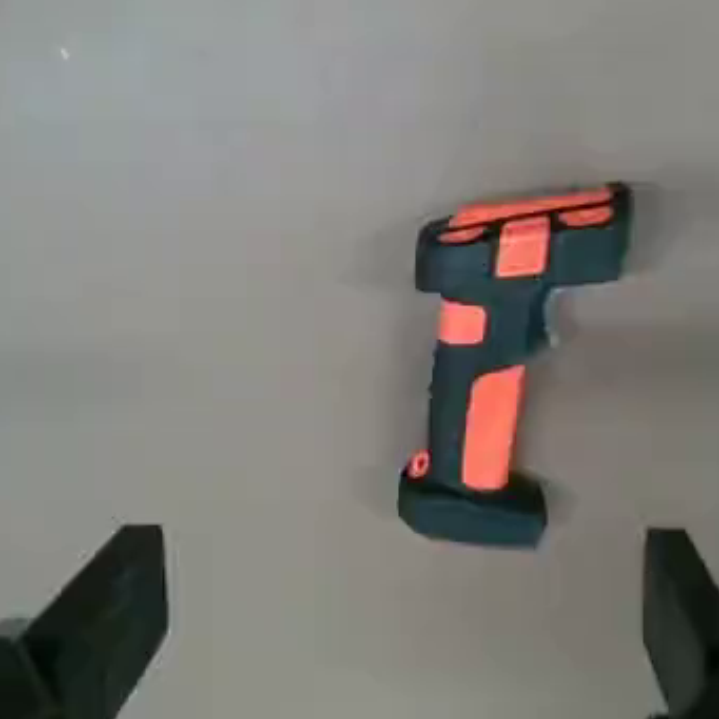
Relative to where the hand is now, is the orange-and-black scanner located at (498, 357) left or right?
right
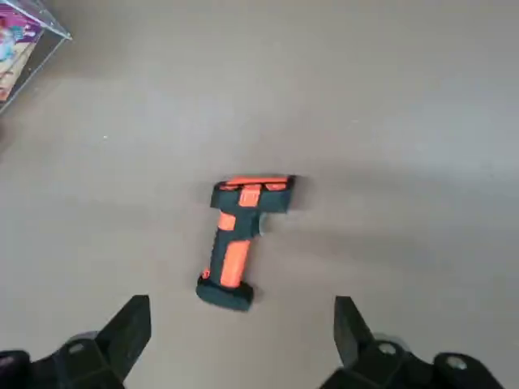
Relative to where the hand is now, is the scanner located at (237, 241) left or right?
left
